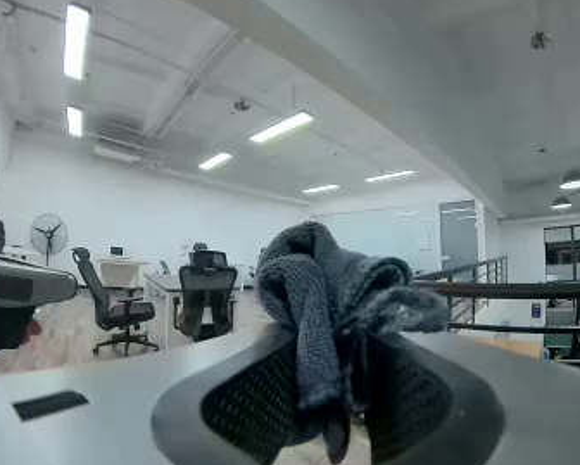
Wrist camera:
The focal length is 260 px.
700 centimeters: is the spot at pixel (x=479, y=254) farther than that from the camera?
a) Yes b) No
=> b) No
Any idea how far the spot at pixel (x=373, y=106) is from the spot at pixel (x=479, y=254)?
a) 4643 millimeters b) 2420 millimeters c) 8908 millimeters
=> a) 4643 millimeters
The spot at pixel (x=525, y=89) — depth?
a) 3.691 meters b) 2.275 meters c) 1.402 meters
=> b) 2.275 meters
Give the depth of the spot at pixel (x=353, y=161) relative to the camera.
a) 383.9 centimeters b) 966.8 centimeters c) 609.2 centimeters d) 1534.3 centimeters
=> c) 609.2 centimeters
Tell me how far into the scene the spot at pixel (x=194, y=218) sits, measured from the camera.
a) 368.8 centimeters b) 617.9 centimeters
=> b) 617.9 centimeters
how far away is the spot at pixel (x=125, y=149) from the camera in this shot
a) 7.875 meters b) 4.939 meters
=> b) 4.939 meters
